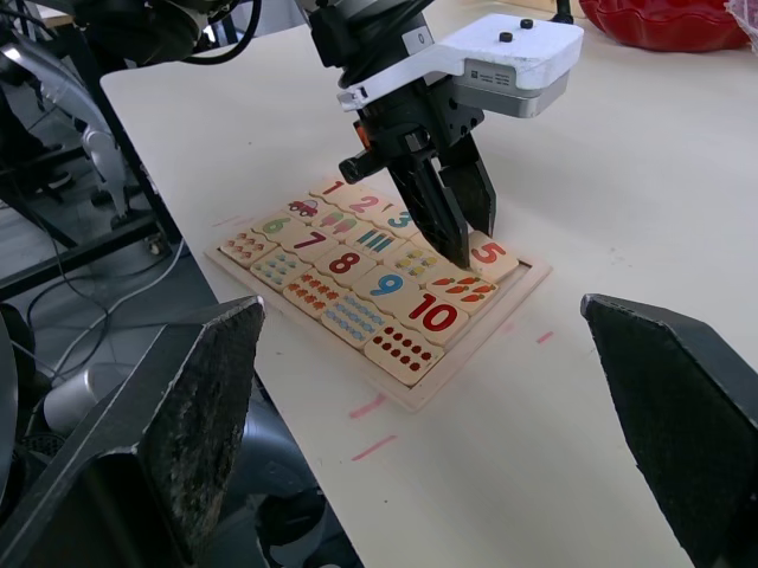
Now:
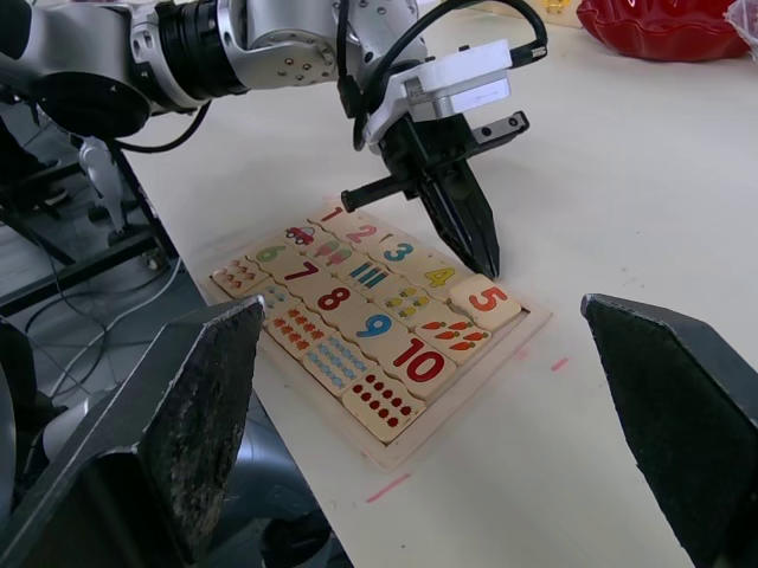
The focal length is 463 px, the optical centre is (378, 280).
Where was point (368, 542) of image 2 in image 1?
[370, 477]
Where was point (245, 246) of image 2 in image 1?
[250, 220]
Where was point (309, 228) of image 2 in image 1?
[312, 201]
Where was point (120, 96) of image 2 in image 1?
moved
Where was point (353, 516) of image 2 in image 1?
[355, 455]
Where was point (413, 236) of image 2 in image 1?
hidden
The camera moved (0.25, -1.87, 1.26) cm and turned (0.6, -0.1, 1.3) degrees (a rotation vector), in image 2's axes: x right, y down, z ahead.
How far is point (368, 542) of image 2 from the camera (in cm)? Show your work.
Same point in image 1: (370, 477)
Lens distortion: small
With the camera's turn undone = (370, 477) rotated by (-0.6, 0.1, -1.3) degrees = (375, 483)
Disparity in y = 483 - 542 = -59 px
Pixels from centre = 483 - 280 = 203 px
Depth = (focal length * move down - pixels from centre * move ahead) / disparity = (463 * (-1.87) - 203 * 1.26) / (-59) = (-865.81 - 255.78) / (-59) = -1121.59 / (-59) = 19.0 cm
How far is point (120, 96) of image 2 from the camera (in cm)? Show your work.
Same point in image 1: it moved, so can't triangulate
Estimated depth: about 28.8 cm
